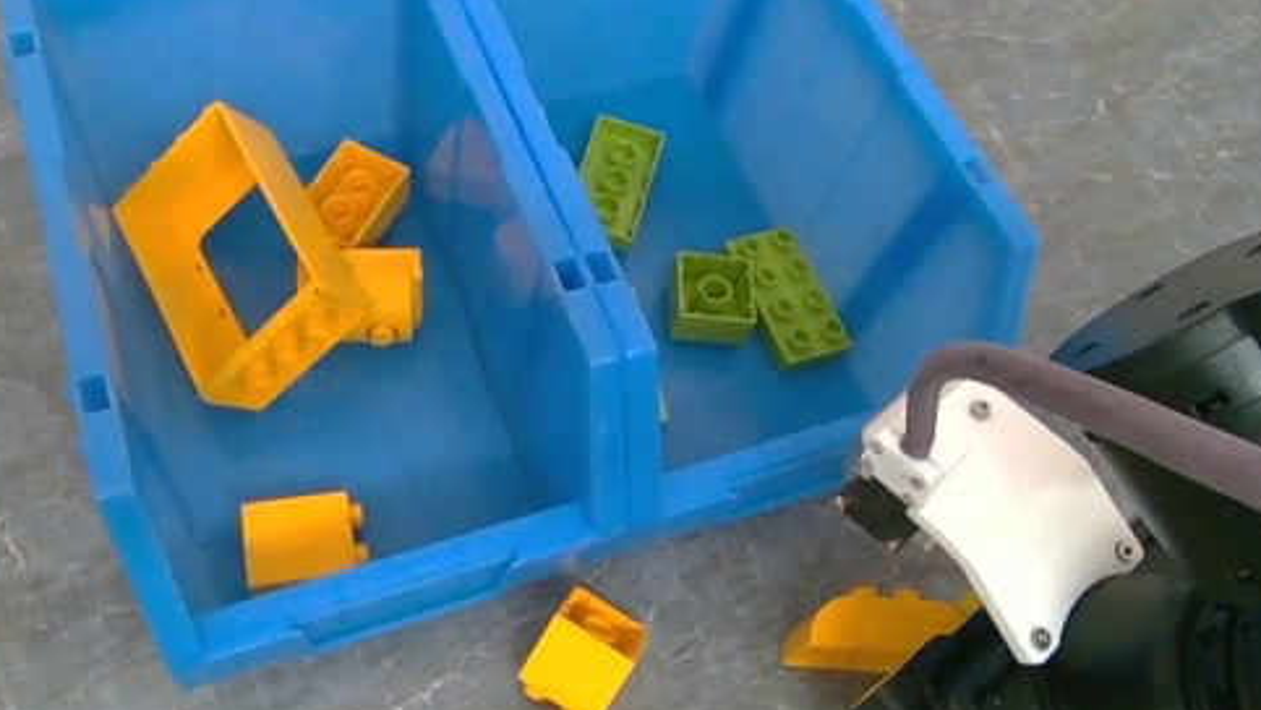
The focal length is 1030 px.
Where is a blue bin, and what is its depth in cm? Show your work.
Location: (377, 583)
Endpoints: (65, 337), (548, 203)
Apparent span = √((548 - 65)² + (337 - 203)²) = 501 px
Actual span ≈ 15.0 cm
Depth = focal length × actual span / apparent span = 1030 × 15.0 / 501 = 30.8 cm
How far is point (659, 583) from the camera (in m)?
0.39
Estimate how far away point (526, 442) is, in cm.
38.6
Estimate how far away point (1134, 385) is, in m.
0.20
